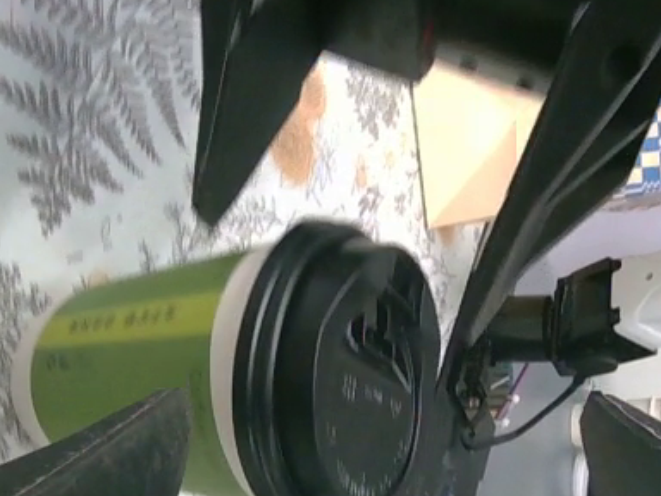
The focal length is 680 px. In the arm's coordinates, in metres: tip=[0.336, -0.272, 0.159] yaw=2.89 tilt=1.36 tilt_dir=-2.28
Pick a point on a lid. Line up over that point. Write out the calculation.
Lid: at (339, 343)
Where the gripper would land: (300, 409)
Gap right in the picture ≈ 0.009 m
Gap up in the picture ≈ 0.017 m
Picture right, in the arm's axes = (cos(yaw), sin(yaw)) = (cos(2.89), sin(2.89)) = (-0.969, 0.249)
Picture up, in the arm's axes = (-sin(yaw), cos(yaw)) = (-0.249, -0.969)
Move = gap right * picture right + gap up * picture up = 0.009 * (-0.969, 0.249) + 0.017 * (-0.249, -0.969) = (-0.013, -0.014) m
Goal = tip + move = (0.336, -0.272) + (-0.013, -0.014) = (0.323, -0.286) m
Length of the move = sqrt((-0.013)^2 + (-0.014)^2) = 0.019 m
Lined up already (within 0.02 m)? 0.019 < 0.02, so yes
